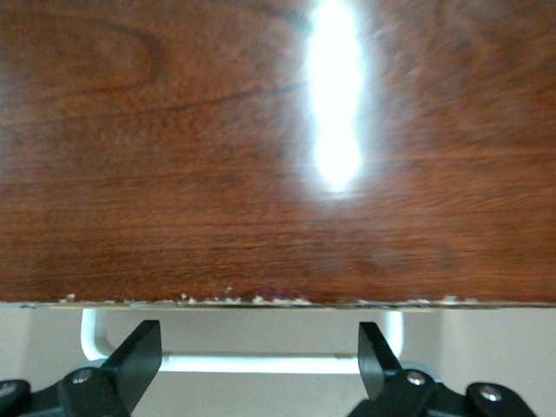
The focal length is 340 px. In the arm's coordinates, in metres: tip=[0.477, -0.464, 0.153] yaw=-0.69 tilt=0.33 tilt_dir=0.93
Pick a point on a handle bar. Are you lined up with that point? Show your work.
Handle bar: at (260, 363)
Going straight down, the gripper lands at: (274, 318)
Offset right in the picture ≈ 0.000 m
Offset up in the picture ≈ -0.013 m
Picture right, in the arm's axes = (cos(yaw), sin(yaw)) = (cos(-0.69), sin(-0.69)) = (0.771, -0.637)
Picture up, in the arm's axes = (-sin(yaw), cos(yaw)) = (0.637, 0.771)
Move = offset right × picture right + offset up × picture up = 0.000 × (0.771, -0.637) + (-0.013) × (0.637, 0.771) = (-0.008, -0.010) m
New position = tip + move = (0.477, -0.464) + (-0.008, -0.010) = (0.469, -0.474) m
Length of the move = √((-0.008)² + (-0.010)²) = 0.013 m
Lined up (within 0.02 m)? 0.013 < 0.02, so yes
